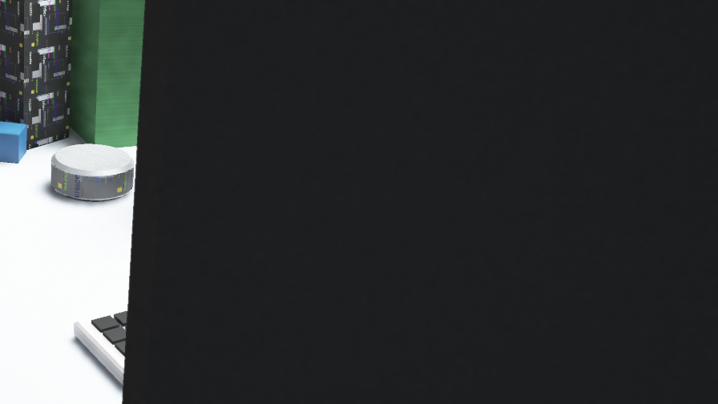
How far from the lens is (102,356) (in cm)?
66.8

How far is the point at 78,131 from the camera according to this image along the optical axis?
109.6cm

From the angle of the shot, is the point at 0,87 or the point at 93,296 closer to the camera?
the point at 93,296

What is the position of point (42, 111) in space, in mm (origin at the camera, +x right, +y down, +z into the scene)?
(-365, -105, 1030)

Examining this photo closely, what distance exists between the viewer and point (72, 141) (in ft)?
3.52

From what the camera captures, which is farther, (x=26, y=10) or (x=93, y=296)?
(x=26, y=10)

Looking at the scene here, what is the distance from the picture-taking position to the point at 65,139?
1.07m

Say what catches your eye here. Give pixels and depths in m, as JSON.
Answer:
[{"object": "can", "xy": [92, 172], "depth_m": 0.914}]

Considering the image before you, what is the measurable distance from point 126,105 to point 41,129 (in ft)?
0.33

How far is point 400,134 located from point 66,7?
2.401 ft

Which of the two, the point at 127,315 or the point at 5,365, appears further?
the point at 5,365

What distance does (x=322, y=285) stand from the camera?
0.41 metres

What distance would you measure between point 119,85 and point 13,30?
13.1cm

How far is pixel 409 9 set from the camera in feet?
1.22

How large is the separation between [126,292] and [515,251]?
1.326ft

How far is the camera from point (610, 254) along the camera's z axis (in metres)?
0.57

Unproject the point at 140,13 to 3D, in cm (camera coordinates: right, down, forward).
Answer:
(-25.1, -21.7, 102.6)

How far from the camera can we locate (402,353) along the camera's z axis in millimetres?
466
